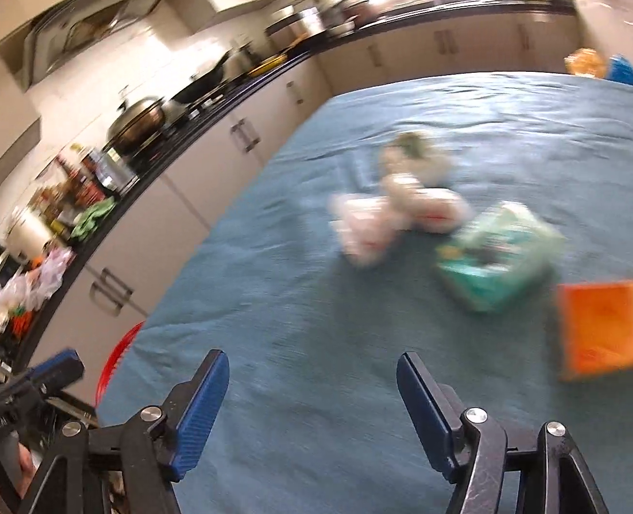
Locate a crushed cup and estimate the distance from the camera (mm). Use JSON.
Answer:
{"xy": [419, 155], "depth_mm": 218}

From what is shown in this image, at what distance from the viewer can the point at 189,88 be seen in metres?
1.135

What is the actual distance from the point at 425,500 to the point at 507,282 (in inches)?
4.75

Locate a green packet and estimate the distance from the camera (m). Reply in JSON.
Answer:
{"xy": [496, 257], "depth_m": 0.150}

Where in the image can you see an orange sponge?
(626, 324)

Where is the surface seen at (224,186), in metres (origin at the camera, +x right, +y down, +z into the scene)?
(-0.354, -0.276, 1.086)

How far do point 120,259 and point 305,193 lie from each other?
0.758 m

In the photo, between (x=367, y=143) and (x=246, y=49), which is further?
(x=246, y=49)

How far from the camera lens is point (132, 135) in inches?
37.78

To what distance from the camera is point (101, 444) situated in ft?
0.179

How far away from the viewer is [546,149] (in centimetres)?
21.0

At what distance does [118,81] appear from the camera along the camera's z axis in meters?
1.070

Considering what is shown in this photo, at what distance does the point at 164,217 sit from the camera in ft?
2.952

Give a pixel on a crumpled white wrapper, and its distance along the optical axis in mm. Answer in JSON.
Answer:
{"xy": [365, 228], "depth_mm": 197}

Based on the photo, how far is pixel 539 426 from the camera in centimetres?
9.5

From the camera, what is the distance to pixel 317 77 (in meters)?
1.444

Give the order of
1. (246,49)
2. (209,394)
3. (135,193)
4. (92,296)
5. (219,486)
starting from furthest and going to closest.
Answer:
(246,49) > (135,193) > (92,296) > (219,486) > (209,394)

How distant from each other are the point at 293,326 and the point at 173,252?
874 millimetres

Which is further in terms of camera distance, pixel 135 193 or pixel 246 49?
pixel 246 49

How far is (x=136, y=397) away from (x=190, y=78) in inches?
59.82

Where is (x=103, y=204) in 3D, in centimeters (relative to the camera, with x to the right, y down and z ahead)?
(-72.4, -19.1, 80.4)
